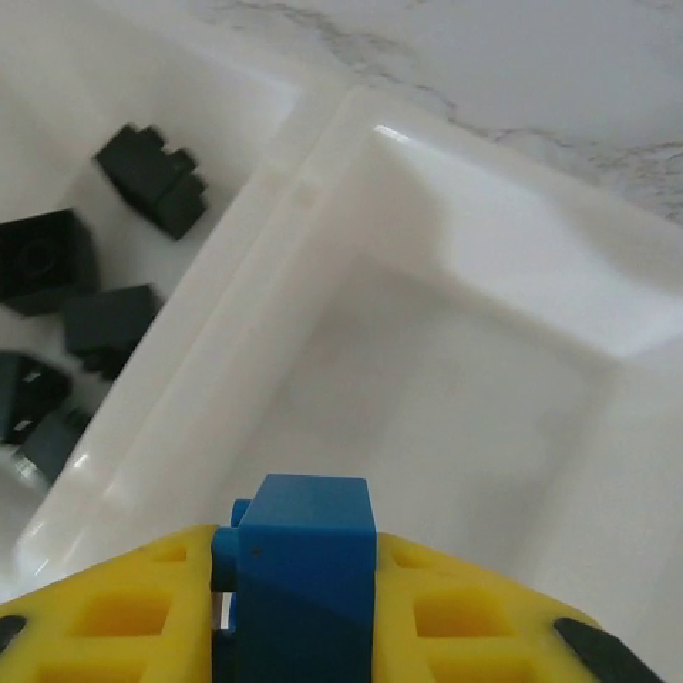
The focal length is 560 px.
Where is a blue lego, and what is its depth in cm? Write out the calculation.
Position in the image: (296, 555)
Edge pixels: (211, 579), (374, 579)
Span in the image = 374 − 211 = 163 px
True span ≈ 2.2 cm
Depth = focal length × true span / span in the image = 560 × 2.2 / 163 = 7.6 cm
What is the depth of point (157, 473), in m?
0.126
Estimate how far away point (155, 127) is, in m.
0.203
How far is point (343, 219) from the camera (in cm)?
16.7
